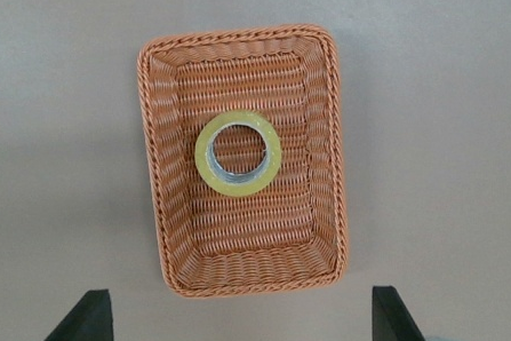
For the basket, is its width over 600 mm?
No
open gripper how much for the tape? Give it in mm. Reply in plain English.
The tape is roughly 111 mm across.
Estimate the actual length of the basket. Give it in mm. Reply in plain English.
The overall length of the basket works out to 340 mm.
